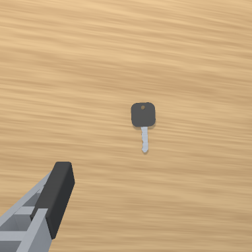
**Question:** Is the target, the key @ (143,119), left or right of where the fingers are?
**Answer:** left

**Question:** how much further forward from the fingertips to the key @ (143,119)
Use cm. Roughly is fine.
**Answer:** 15

